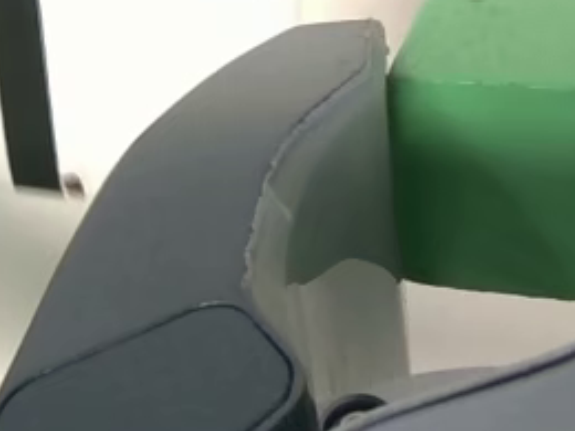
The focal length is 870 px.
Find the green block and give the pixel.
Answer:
(520, 131)

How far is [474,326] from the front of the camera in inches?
13.99

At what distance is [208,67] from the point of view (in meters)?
0.308

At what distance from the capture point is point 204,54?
306 mm

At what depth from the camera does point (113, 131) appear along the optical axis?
0.331 metres

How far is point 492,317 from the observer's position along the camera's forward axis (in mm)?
351

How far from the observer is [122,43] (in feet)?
1.014

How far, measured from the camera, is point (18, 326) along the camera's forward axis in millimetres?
399
